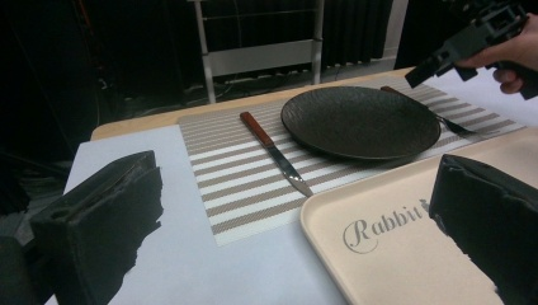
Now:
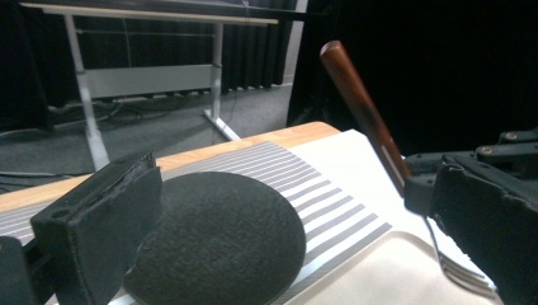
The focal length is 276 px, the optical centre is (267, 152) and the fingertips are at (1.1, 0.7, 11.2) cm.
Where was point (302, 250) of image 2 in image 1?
[438, 133]
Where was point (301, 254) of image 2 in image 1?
[437, 136]
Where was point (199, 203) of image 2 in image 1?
[338, 106]
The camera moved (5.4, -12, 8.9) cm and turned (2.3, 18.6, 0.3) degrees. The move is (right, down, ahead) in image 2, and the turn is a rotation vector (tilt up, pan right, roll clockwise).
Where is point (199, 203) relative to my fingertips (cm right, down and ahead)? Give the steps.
Match in image 1: (338, 106)
Lens distortion: small
Without the rotation = (338, 106) rotated by (-2.3, -18.6, -0.3) degrees = (247, 118)
Shift in y = 118 - 203 = -85 px
Pixels from centre = 118 - 152 = -34 px
Depth = (focal length * move down - pixels from centre * move ahead) / shift = (276 * (-12) - (-34) * 8.9) / (-85) = (-3312 - (-302.6)) / (-85) = -3009.4 / (-85) = 35.4 cm
Right of the camera: about -8.8 cm
Down from the camera: about 6.7 cm
Offset = (right, down, depth) - fingertips = (-8.8, 6.7, 35.4) - (1.1, 0.7, 11.2) = (-9.9, 6.0, 24.2) cm
Between the fingers? no
